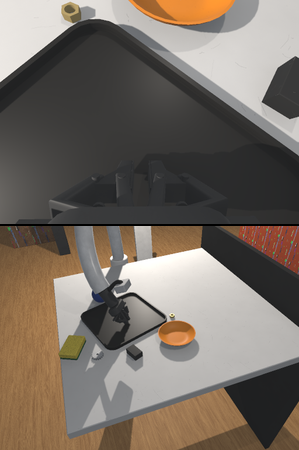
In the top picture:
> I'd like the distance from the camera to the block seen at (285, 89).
14.1 centimeters, roughly.
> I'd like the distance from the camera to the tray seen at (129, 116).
14.2 centimeters, roughly.
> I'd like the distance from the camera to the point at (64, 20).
16.9 centimeters, roughly.
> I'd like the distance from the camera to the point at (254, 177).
13.6 centimeters, roughly.
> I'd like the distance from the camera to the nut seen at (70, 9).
16.9 centimeters, roughly.
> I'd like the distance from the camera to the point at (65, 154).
12.9 centimeters, roughly.
